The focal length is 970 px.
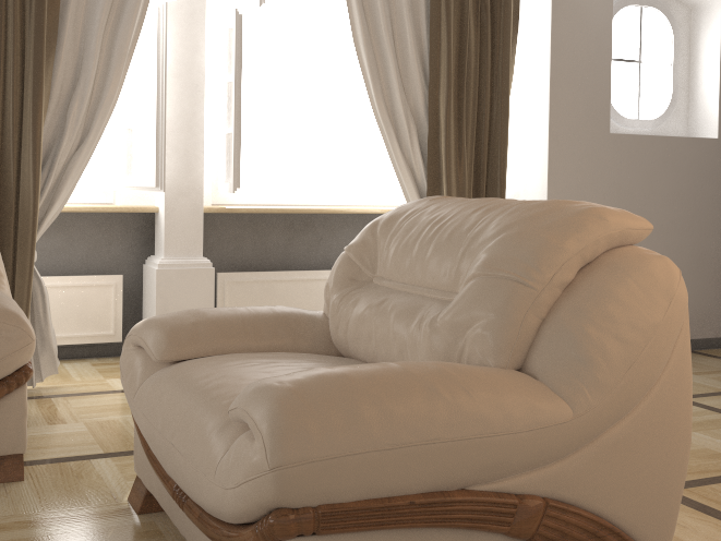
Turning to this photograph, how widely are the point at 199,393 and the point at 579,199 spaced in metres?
3.50

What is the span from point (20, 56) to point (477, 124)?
2.32 m

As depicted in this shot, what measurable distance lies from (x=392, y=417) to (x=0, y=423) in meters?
1.68

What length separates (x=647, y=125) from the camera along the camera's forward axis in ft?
18.8

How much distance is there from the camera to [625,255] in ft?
7.05

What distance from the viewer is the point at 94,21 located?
428 centimetres

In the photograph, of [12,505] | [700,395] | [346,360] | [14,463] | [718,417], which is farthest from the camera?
[700,395]

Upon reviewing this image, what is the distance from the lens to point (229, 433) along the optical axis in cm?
198

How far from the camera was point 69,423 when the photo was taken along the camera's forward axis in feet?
12.3

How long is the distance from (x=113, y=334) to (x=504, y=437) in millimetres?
3545

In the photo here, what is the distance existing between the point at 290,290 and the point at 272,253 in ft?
0.79

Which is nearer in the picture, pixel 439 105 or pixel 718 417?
pixel 718 417

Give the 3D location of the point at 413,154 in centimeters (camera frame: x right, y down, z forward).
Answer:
(28, -61, 502)

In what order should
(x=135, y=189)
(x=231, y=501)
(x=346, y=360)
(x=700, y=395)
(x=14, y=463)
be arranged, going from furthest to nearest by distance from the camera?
(x=135, y=189), (x=700, y=395), (x=14, y=463), (x=346, y=360), (x=231, y=501)

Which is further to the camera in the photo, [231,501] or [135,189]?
[135,189]

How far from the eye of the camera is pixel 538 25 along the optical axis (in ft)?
17.1

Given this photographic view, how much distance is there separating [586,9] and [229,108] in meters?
2.01

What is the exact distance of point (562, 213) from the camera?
7.21ft

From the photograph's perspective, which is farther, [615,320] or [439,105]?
[439,105]

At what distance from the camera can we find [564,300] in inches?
82.7

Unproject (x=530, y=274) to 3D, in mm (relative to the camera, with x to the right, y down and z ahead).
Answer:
(366, 8, 2079)

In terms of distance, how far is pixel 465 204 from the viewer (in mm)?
2555

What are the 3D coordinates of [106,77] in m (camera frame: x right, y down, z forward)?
(-1.15, -0.87, 4.36)
